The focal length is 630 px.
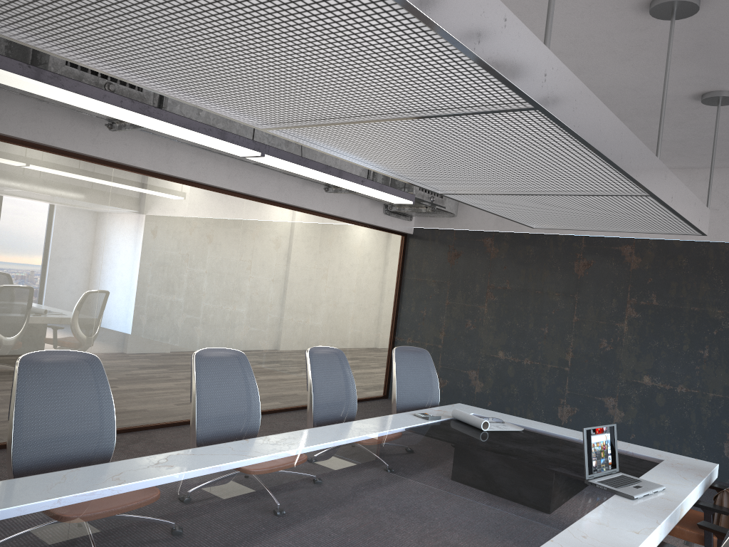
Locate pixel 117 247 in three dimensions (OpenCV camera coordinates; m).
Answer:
(-2.22, -0.23, 5.67)

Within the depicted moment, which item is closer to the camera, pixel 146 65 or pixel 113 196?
pixel 146 65

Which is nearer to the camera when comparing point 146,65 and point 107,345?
point 146,65

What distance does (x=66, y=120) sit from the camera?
5.09m

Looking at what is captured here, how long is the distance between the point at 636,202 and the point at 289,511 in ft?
8.90

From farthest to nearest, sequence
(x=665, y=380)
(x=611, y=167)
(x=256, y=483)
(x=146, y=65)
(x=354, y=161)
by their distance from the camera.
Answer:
1. (x=665, y=380)
2. (x=354, y=161)
3. (x=611, y=167)
4. (x=256, y=483)
5. (x=146, y=65)

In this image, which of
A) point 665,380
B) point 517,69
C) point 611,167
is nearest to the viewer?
point 517,69

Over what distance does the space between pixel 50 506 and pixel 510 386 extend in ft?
22.0

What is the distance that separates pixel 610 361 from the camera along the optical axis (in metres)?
7.45

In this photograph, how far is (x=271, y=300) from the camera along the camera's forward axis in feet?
23.8

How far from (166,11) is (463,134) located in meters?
1.35

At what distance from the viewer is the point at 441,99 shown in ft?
7.24

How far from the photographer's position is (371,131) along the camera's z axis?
2.79m

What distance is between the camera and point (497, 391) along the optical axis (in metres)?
8.26

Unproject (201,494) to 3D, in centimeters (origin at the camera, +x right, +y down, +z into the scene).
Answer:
(-64, 87, 248)

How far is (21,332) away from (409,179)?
3420mm

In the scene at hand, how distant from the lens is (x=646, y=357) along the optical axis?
7.21 metres

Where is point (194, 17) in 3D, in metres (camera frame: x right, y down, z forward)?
(-0.47, -0.70, 1.73)

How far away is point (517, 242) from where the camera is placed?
827cm

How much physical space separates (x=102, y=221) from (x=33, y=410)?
10.2 feet

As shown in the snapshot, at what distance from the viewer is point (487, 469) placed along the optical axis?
333 centimetres

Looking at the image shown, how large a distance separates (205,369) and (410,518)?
5.11 ft
